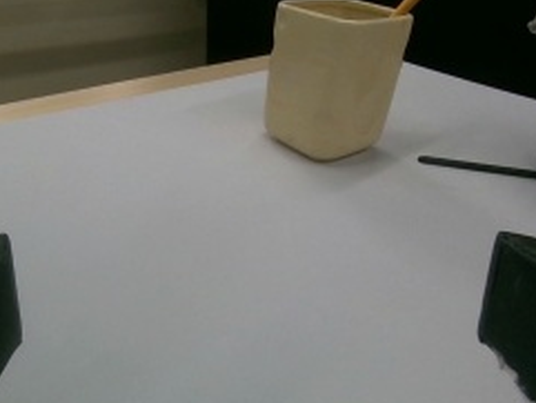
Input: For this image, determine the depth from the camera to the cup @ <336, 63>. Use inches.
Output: That's 13.5 in.
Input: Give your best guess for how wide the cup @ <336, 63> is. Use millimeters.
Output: About 98 mm across.
